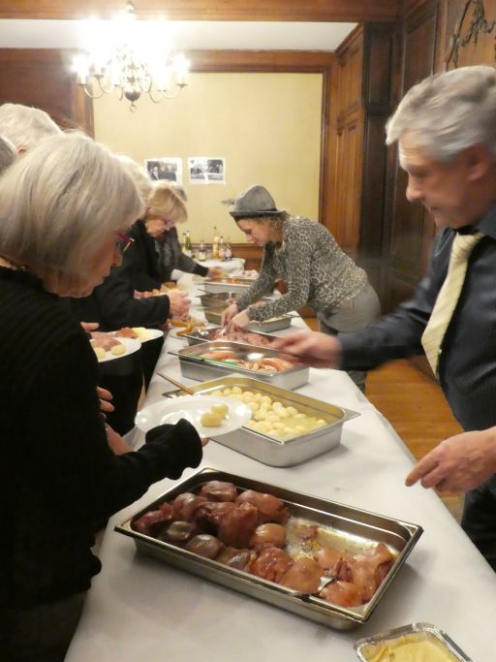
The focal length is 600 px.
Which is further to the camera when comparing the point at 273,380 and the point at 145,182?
the point at 145,182

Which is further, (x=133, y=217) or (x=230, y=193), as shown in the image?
(x=230, y=193)

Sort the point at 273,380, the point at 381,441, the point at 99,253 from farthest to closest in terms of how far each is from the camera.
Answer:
the point at 273,380, the point at 381,441, the point at 99,253

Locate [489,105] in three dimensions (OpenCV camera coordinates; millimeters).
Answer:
(464, -434, 1161)

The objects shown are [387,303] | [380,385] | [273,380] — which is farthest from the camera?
[387,303]

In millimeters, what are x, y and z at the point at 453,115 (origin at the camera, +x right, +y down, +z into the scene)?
(398, -416, 1166)

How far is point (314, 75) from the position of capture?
6557 mm

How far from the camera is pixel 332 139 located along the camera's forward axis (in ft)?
21.7

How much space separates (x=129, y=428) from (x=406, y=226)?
313cm

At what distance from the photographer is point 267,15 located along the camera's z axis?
4.88 metres

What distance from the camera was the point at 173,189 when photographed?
10.7 ft

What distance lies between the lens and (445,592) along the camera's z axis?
98 centimetres

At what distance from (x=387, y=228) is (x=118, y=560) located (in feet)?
15.4

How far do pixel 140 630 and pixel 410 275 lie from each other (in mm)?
4224

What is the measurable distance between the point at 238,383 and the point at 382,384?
9.27 ft

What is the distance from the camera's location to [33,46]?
6146 millimetres

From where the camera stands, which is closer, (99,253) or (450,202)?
(99,253)

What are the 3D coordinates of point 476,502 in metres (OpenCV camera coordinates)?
(0.57, 0.43, 1.49)

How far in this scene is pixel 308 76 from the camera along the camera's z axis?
21.5 feet

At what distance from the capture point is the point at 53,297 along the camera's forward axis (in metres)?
0.90

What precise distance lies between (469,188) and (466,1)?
312 centimetres

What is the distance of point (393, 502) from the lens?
1275 mm

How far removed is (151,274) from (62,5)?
263cm
